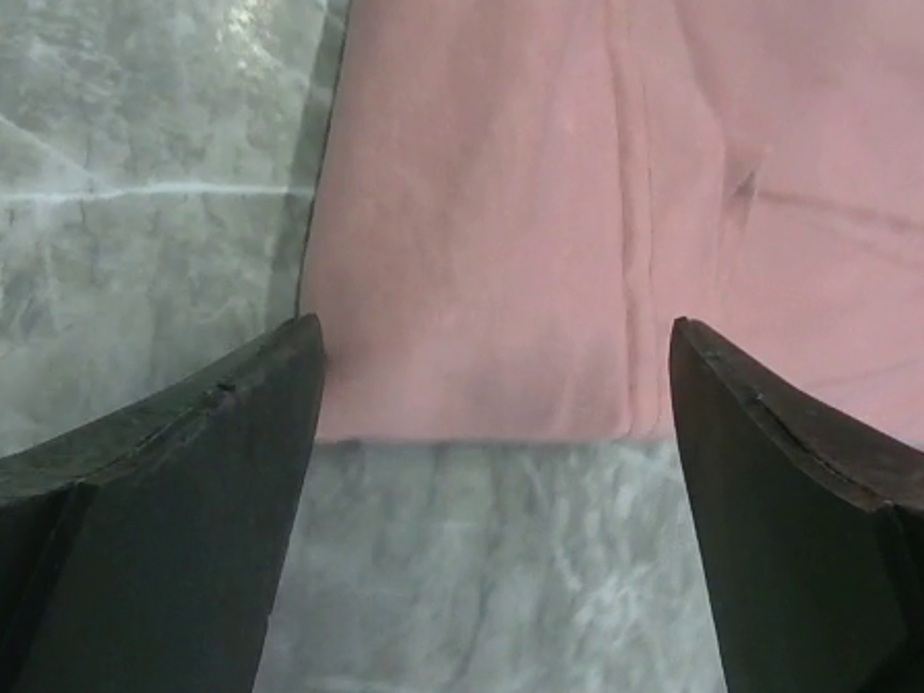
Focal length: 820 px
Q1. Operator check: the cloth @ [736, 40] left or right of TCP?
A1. right

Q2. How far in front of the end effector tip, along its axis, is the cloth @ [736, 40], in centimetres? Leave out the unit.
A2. 10.2

